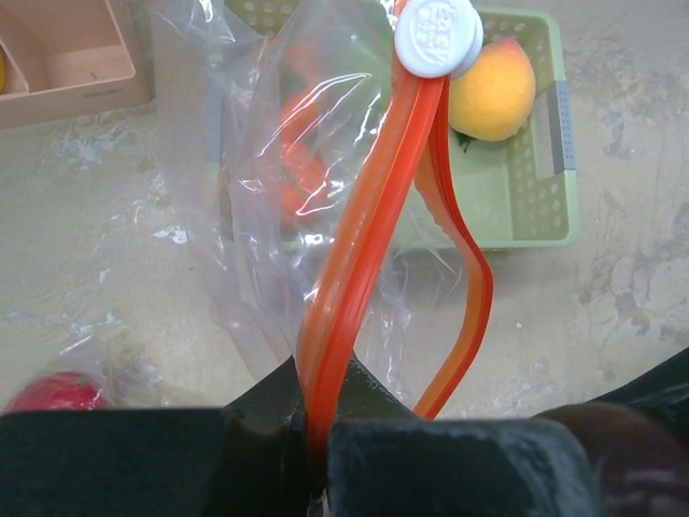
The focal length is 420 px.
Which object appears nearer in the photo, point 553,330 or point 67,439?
point 67,439

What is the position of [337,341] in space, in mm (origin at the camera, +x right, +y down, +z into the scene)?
(-2, 14, 76)

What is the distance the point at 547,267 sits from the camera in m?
0.422

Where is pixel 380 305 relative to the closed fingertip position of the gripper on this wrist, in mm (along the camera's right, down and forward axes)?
(37, 15, 244)

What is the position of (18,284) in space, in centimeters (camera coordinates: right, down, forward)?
(-28.0, 1.9, 35.0)

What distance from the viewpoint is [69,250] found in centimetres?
35.9

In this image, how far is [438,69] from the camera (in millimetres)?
74

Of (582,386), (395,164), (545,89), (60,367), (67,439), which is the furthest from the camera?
(582,386)

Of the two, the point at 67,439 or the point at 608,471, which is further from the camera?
the point at 608,471

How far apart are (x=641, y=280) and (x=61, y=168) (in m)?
0.575

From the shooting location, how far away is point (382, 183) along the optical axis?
0.075 metres

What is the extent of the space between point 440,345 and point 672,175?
12.95 inches

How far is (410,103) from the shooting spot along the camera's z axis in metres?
0.076

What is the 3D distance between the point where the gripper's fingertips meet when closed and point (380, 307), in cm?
24.7

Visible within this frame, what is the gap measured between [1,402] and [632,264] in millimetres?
600

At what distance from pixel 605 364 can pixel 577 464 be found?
18.27 inches

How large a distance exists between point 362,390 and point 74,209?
1.234ft

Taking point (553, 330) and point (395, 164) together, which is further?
point (553, 330)

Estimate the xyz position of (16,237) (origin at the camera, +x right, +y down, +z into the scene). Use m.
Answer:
(-0.285, -0.021, 0.354)

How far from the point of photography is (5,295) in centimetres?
34.7

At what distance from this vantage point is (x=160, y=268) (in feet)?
1.206

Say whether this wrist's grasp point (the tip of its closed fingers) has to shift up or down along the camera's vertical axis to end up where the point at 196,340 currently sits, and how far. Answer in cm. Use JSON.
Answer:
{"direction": "down", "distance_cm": 4.4}

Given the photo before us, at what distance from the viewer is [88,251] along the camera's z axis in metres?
0.361

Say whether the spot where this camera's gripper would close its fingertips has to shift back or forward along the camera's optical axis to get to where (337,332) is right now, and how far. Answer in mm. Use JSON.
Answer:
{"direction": "back", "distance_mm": 73}

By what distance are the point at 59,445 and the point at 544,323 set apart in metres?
0.441

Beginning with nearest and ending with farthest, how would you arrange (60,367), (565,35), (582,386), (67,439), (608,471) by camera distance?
(67,439)
(608,471)
(60,367)
(582,386)
(565,35)

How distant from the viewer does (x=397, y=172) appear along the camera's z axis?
2.96 inches
